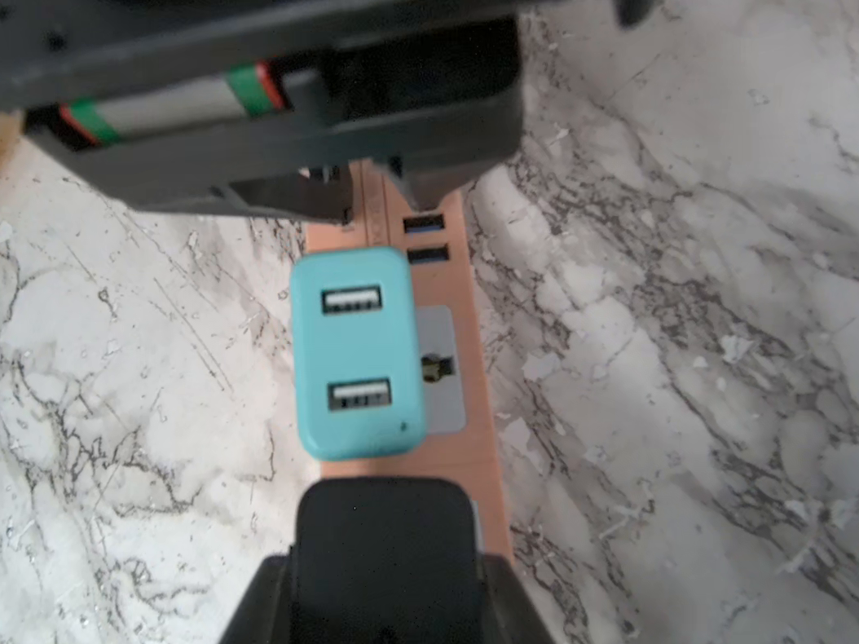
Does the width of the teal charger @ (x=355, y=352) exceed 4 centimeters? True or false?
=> False
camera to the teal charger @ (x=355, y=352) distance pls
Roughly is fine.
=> The depth is 0.11 meters.
